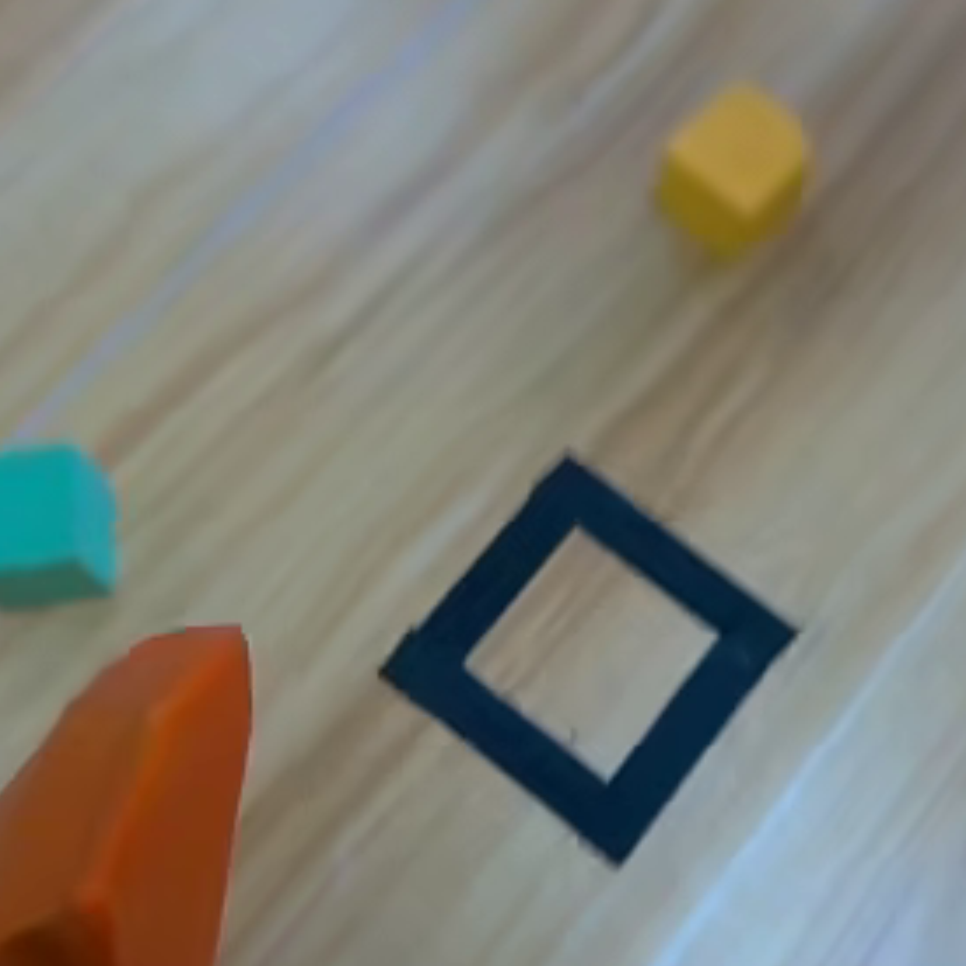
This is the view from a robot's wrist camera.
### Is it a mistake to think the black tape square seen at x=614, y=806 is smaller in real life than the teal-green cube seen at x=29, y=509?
yes

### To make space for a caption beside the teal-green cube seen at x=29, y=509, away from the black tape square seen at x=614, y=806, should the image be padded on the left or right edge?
left

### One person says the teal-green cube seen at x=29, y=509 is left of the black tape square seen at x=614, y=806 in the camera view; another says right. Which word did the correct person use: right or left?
left

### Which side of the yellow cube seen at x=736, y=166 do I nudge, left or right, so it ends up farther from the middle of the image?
left

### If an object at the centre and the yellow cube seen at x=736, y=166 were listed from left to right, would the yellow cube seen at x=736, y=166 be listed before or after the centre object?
after

